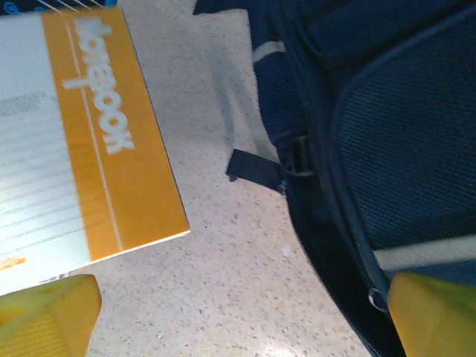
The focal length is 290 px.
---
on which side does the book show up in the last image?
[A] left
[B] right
A
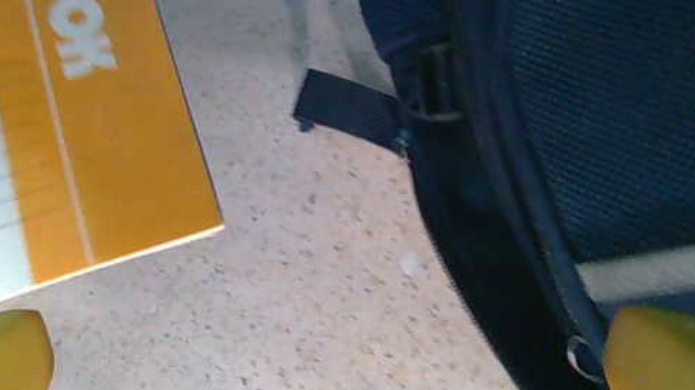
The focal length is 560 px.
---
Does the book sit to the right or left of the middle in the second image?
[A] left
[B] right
A
